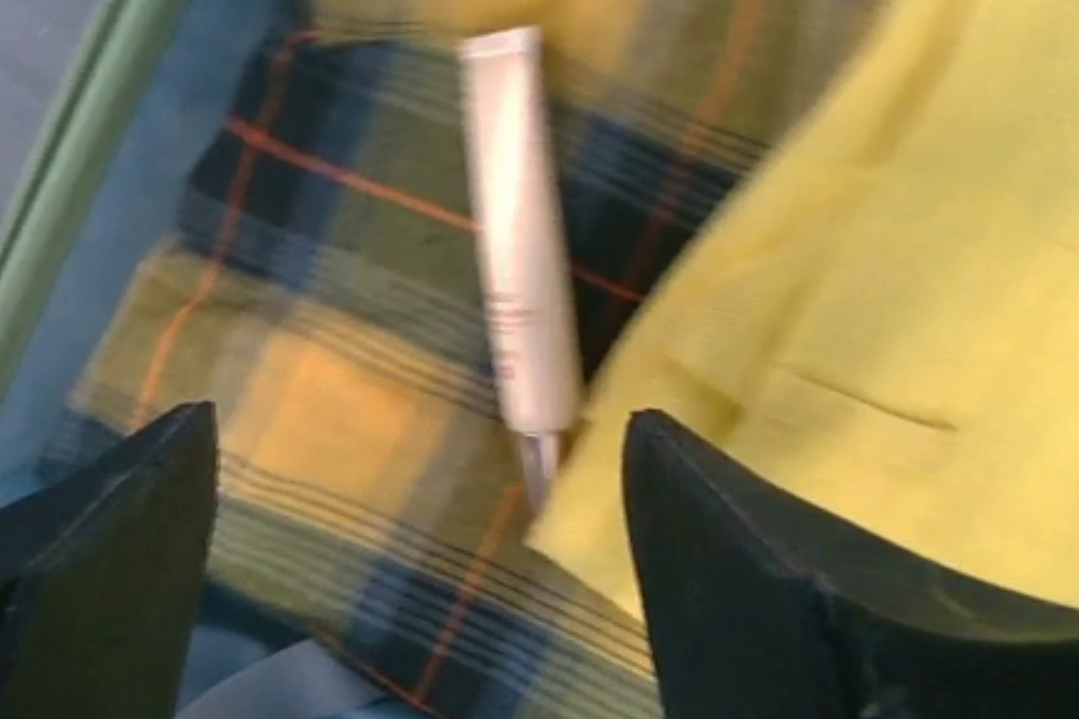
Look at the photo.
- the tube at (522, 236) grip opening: 2 centimetres
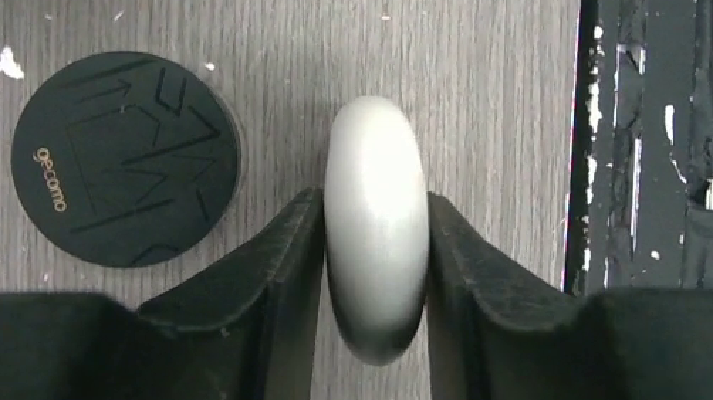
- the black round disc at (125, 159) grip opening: 6 centimetres
